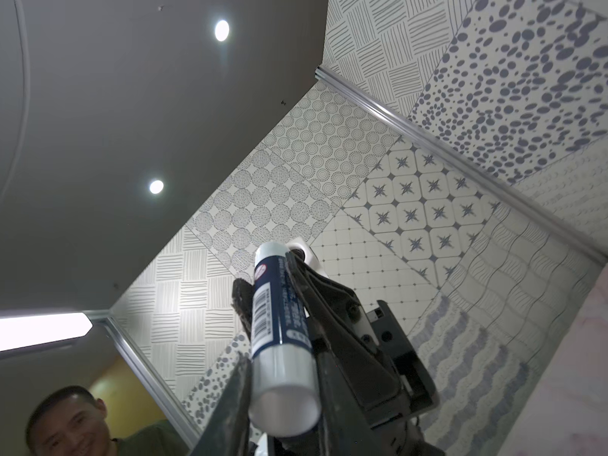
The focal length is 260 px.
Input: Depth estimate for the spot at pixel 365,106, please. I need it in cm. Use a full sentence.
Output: Measured from the camera, the spot at pixel 365,106 is 85.1 cm away.
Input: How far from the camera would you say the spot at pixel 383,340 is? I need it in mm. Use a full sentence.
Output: The spot at pixel 383,340 appears at a camera distance of 166 mm.
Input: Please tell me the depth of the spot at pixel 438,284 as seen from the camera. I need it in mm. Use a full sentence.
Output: Measured from the camera, the spot at pixel 438,284 is 741 mm away.
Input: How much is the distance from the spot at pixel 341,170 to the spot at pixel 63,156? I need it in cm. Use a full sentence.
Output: Measured in 3D, the distance from the spot at pixel 341,170 to the spot at pixel 63,156 is 152.3 cm.
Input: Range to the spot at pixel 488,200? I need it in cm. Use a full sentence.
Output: The spot at pixel 488,200 lies at roughly 80.0 cm from the camera.
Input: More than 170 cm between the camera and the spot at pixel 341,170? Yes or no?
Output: No.
